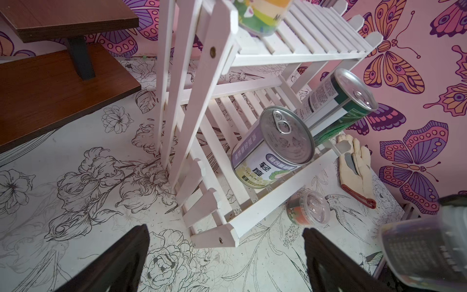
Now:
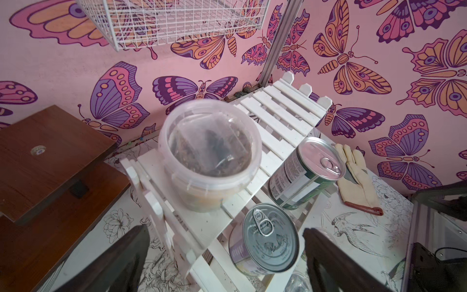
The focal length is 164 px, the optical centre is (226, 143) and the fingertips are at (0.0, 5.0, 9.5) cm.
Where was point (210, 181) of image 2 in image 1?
out of view
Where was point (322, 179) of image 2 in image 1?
[353, 104]
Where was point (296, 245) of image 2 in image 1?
[310, 154]
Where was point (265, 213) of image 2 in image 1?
[285, 117]
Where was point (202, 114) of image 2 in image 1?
out of view
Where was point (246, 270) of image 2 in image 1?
[248, 172]
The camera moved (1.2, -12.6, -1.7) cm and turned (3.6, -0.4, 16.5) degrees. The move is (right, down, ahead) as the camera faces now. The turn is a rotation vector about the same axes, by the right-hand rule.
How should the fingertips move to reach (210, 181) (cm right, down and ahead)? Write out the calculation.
Same point in image 1: out of view, so can't triangulate
Depth: about 8.9 cm
Right of the camera: about -0.9 cm
Down from the camera: about 1.9 cm
Offset = (right, down, depth) - fingertips = (-0.9, 1.9, 8.9) - (0.0, 5.0, 9.5) = (-0.9, -3.1, -0.6) cm
Would closing now pinch that exact spot? no
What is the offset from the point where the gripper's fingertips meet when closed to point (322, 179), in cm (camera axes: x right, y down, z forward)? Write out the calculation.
Same point in image 1: (353, 104)
Lens distortion: small
With the camera's turn undone = (353, 104) rotated by (-3.6, 0.4, -16.5) degrees = (338, 81)
Parallax in y = 81 - 179 = -98 px
Pixels from centre = 81 - 143 = -62 px
Depth = (focal length * move down - pixels from centre * move ahead) / parallax = (164 * (-12.6) - (-62) * (-1.7)) / (-98) = (-2066.4 - 105.4) / (-98) = -2171.8 / (-98) = 22.2 cm
Right of the camera: about 13.1 cm
Down from the camera: about 4.7 cm
Offset = (right, down, depth) - fingertips = (13.1, 4.7, 22.2) - (0.0, 5.0, 9.5) = (13.1, -0.3, 12.7) cm
Would closing now pinch that exact spot? no
